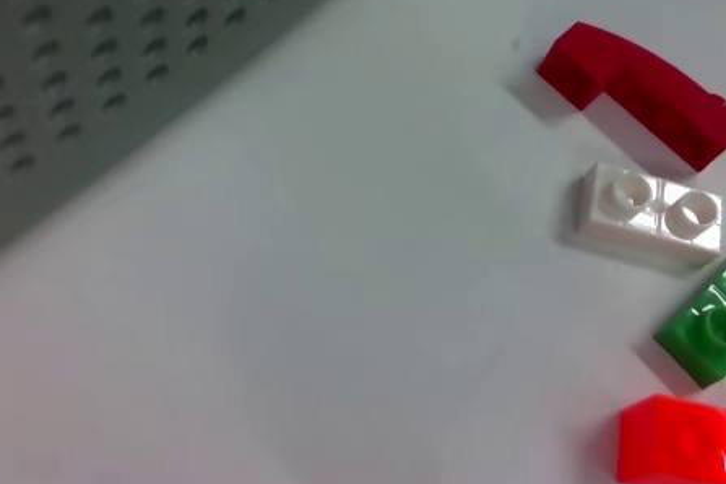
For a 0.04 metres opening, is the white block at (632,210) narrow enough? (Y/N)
Y
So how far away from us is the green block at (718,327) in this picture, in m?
The depth is 0.222 metres.
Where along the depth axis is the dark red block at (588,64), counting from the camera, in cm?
The camera is 24.2 centimetres from the dark red block at (588,64).
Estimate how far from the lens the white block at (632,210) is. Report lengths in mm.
Looks like 228 millimetres.
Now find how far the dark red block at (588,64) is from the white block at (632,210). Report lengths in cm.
Looks like 3.8 centimetres.
